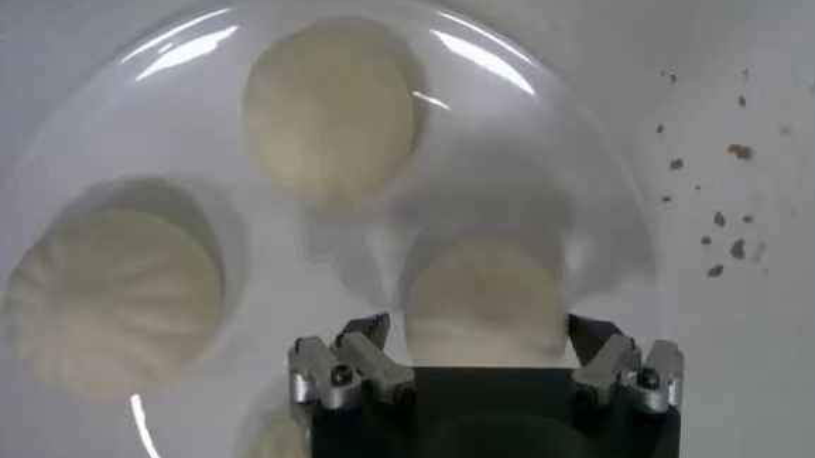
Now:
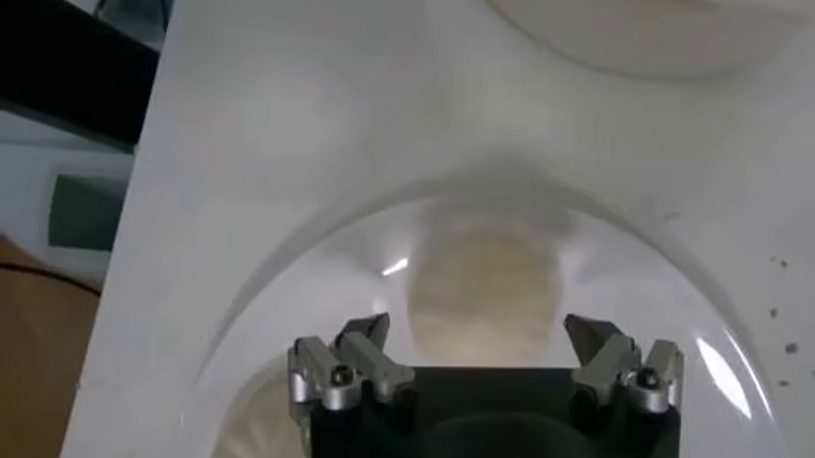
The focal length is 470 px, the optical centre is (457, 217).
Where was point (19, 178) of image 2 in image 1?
out of view
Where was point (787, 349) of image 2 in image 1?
[672, 166]
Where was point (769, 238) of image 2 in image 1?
[659, 52]
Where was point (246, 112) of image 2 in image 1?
out of view
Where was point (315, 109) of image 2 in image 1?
out of view
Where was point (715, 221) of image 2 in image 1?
[603, 35]
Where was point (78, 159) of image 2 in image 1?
out of view
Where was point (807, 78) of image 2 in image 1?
out of view
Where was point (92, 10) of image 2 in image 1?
out of view
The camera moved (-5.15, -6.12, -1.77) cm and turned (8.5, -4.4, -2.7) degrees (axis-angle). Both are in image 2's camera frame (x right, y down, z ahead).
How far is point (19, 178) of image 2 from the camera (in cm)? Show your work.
Same point in image 1: out of view, so can't triangulate
Depth ≈ 79.0 cm
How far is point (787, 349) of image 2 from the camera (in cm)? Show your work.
Same point in image 1: (672, 166)
Lens distortion: small
Without the rotation = (672, 166) rotated by (-8.5, 4.4, 2.7) degrees = (717, 247)
Parallax in y = 247 - 349 = -102 px
Pixels from centre = 247 - 217 = 30 px
Depth = (focal length × move down - pixels from centre × move ahead) / parallax = (470 × (-6.12) - 30 × (-1.77)) / (-102) = (-2876.4 - (-53.1)) / (-102) = -2823.3 / (-102) = 27.7 cm
